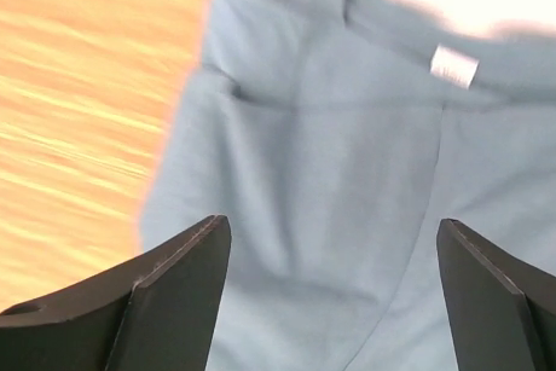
If the goal is alignment with the white label near x=453, y=67, is the correct sideways move for the gripper right or left? right
Which way along the image's horizontal axis does the white label near x=453, y=67 need to go to meet the cloth near x=317, y=129? Reply with left or right. left
If the gripper moves 0.08 metres forward, will its fingertips undershoot the white label near x=453, y=67? Write 1 for yes and 0 for no. 1
Does the white label near x=453, y=67 need to move down or up in the image so that it reaches the cloth near x=317, y=129? down
